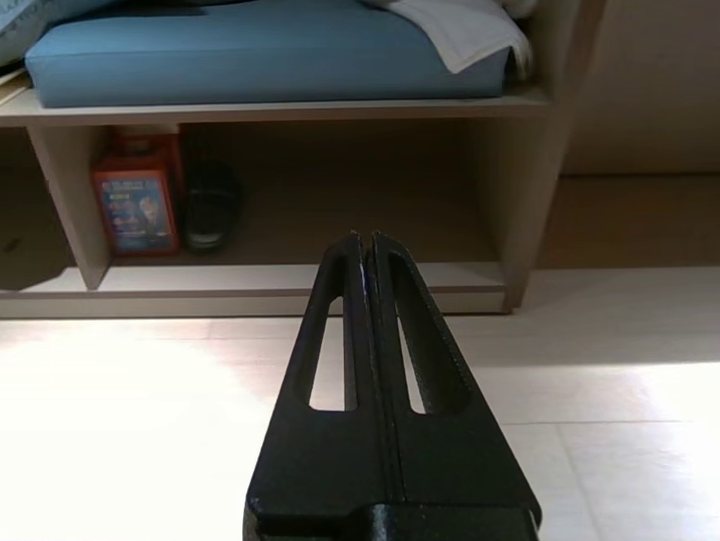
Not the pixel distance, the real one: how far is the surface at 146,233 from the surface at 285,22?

Just about 19 inches.

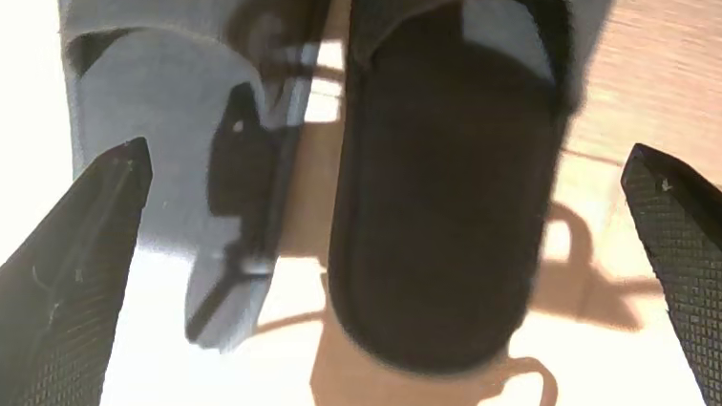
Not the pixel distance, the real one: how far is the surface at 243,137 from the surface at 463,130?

Just about 3 inches.

